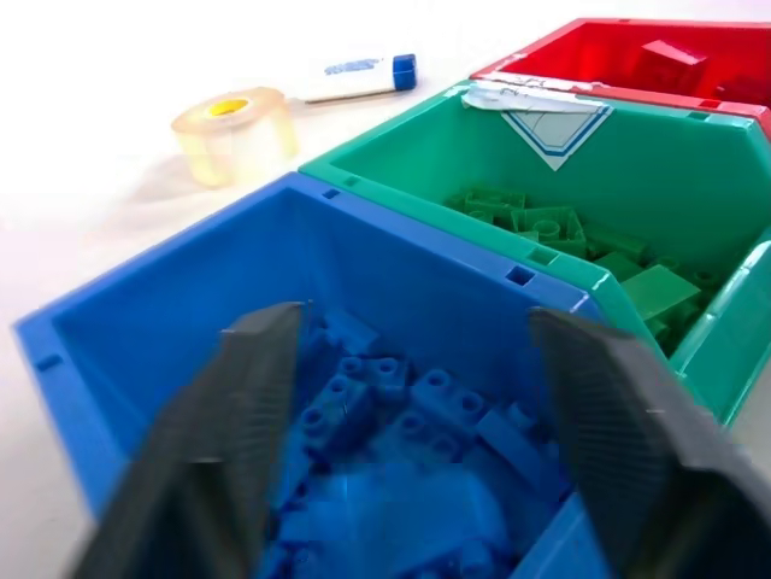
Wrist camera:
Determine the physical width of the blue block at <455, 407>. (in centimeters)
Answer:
roughly 1.7 cm
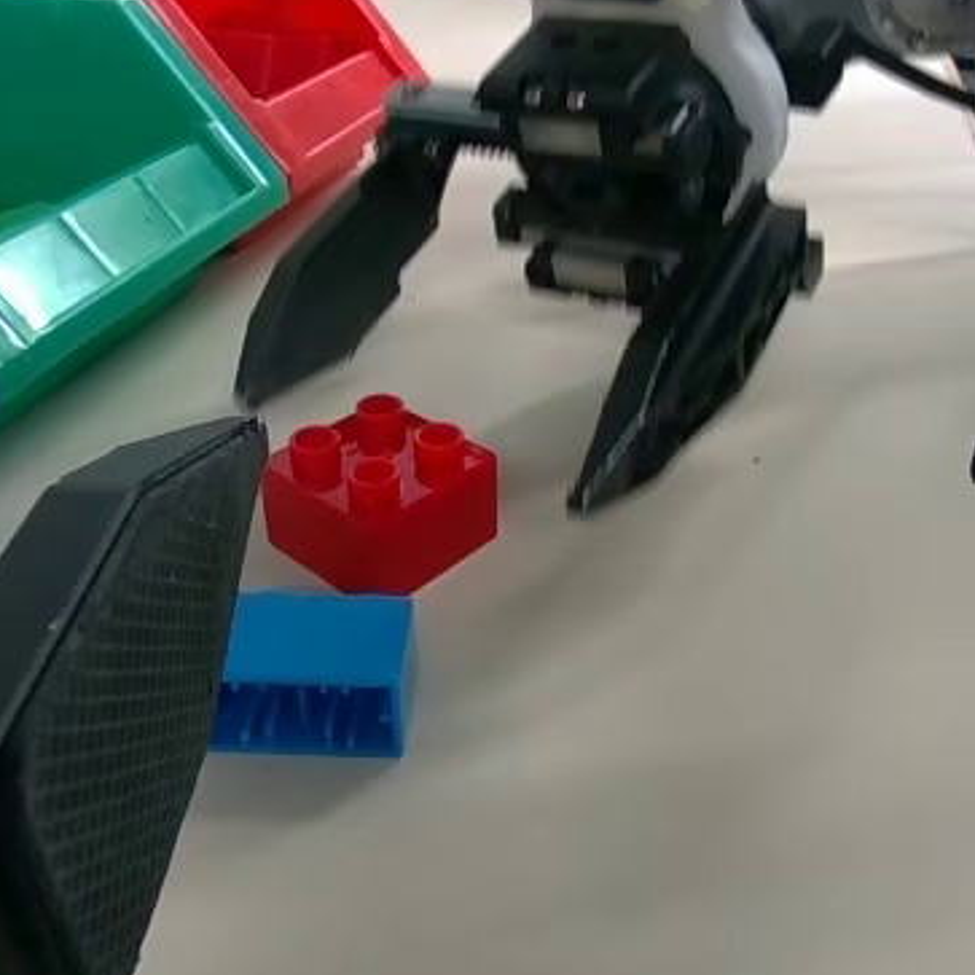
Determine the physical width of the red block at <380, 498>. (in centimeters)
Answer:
roughly 4.0 cm
